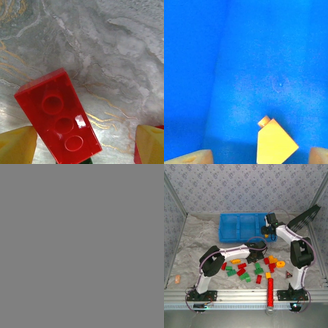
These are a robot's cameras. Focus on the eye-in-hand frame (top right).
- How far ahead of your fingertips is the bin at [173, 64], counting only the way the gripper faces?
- Only counting the approach direction, the bin at [173, 64] is forward of the fingertip plane by 3.7 centimeters.
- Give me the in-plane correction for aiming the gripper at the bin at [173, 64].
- Lining up the fingers on the bin at [173, 64] means moving them 5.0 centimeters left and 3.4 centimeters up.
